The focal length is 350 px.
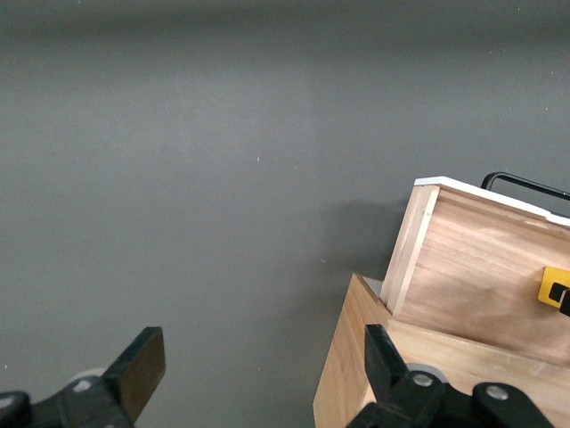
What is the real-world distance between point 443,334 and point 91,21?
2.248ft

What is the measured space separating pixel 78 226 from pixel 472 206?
0.614m

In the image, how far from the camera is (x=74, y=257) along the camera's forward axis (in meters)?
0.594

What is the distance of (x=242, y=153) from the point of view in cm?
57.4

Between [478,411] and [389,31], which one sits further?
[389,31]

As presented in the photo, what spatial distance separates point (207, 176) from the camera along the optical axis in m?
0.578

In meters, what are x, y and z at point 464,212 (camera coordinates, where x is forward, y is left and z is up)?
(0.467, -0.240, 0.007)

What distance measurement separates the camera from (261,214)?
1.924 feet

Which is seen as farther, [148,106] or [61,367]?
[61,367]

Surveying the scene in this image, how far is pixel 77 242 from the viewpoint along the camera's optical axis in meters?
0.590

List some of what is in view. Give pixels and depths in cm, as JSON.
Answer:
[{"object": "block", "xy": [554, 287], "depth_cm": 45.7}]

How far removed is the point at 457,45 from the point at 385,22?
0.123 meters

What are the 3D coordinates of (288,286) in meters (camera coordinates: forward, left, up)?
(0.602, -0.001, -0.120)

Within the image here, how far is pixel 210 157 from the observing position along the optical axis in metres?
0.574

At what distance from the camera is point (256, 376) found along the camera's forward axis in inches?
24.53

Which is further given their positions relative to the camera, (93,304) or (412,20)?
(93,304)

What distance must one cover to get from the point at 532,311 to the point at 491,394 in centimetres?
48.7

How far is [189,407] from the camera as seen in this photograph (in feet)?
2.067
